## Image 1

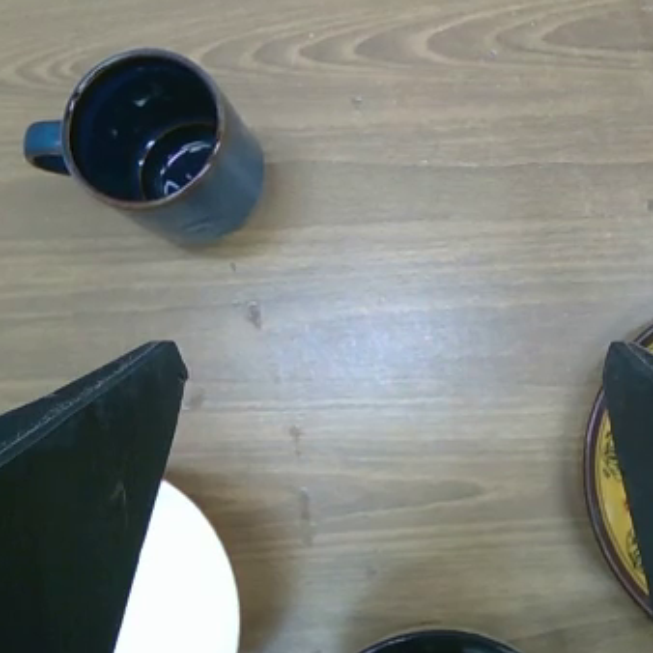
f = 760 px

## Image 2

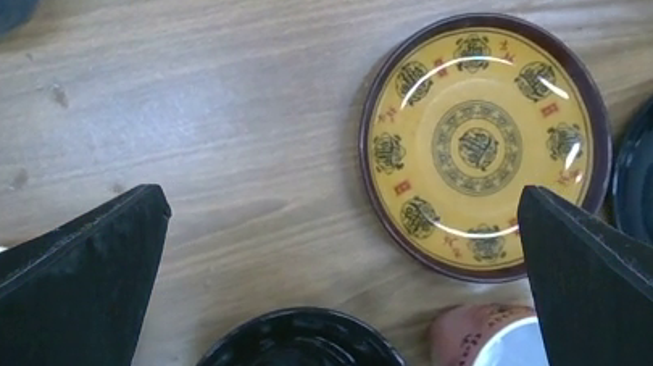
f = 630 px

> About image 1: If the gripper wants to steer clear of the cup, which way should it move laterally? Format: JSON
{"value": "right"}
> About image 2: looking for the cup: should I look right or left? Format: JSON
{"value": "right"}
